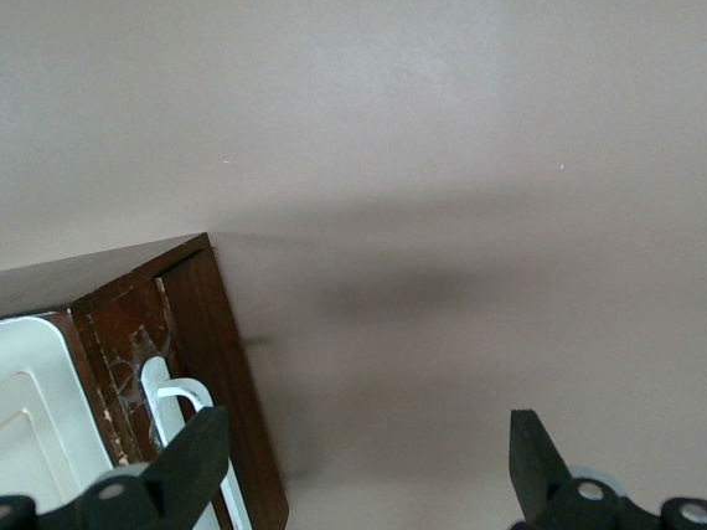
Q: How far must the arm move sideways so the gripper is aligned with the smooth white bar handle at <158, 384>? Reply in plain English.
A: The left-right offset of the smooth white bar handle at <158, 384> with respect to the end effector is 16.7 centimeters to the left.
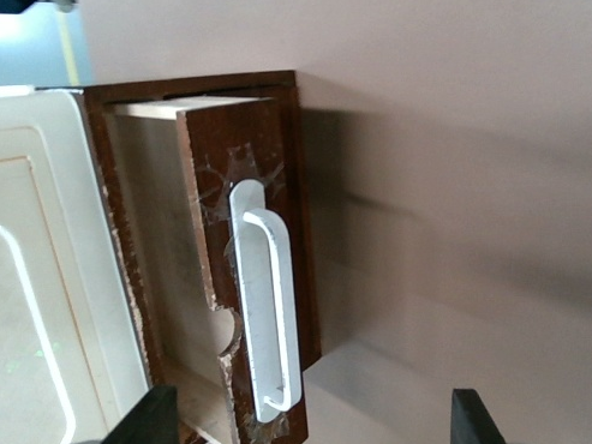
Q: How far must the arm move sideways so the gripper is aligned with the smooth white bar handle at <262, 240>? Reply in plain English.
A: The left-right offset of the smooth white bar handle at <262, 240> with respect to the end effector is 4.8 centimeters to the left.
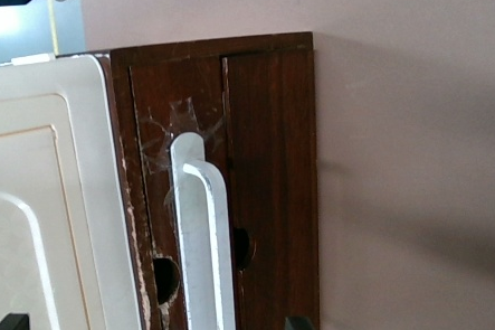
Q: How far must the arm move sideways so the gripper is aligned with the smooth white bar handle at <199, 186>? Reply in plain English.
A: The left-right offset of the smooth white bar handle at <199, 186> with respect to the end effector is 2.2 centimeters to the right.
